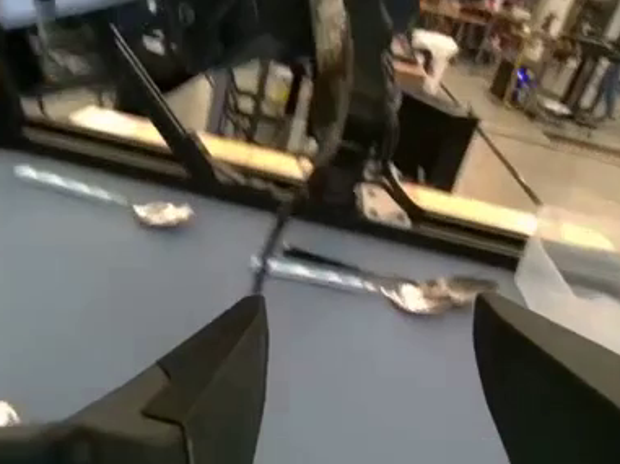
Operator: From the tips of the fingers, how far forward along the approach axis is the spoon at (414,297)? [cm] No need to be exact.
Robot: About 33 cm along the axis.
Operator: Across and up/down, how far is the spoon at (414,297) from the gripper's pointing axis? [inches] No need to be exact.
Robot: Move 3 in right and 6 in down.
